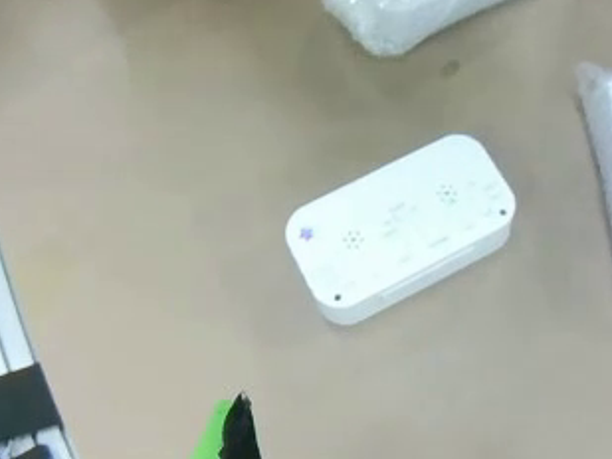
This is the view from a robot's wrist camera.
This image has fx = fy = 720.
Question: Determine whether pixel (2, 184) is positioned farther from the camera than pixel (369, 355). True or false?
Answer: True

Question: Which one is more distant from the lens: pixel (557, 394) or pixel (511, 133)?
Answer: pixel (511, 133)

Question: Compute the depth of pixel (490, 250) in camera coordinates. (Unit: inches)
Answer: 17.7

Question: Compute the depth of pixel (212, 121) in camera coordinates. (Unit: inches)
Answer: 20.7

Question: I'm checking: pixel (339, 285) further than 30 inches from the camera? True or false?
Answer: False

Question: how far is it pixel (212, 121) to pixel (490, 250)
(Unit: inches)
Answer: 8.8

